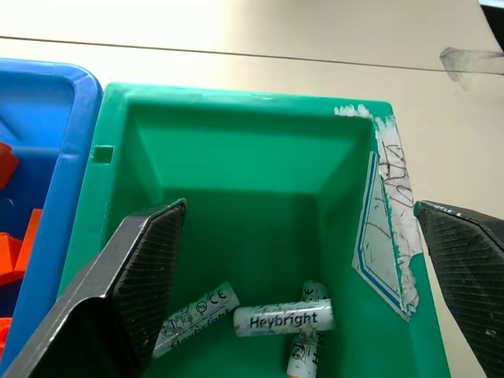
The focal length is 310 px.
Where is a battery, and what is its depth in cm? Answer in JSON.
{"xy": [183, 324], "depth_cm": 15.4}
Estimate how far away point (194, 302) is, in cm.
16.1
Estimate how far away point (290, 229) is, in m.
0.192
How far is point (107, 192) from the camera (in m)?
0.112
